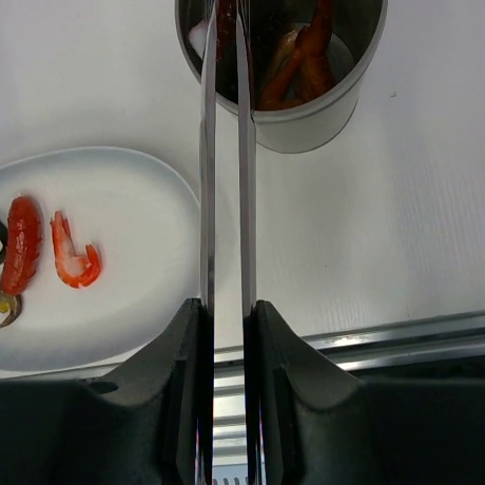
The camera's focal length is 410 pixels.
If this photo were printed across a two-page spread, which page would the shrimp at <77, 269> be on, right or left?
left

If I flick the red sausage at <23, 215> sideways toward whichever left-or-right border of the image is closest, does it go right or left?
left

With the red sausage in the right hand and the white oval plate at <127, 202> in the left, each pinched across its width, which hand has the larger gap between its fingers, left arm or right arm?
left arm

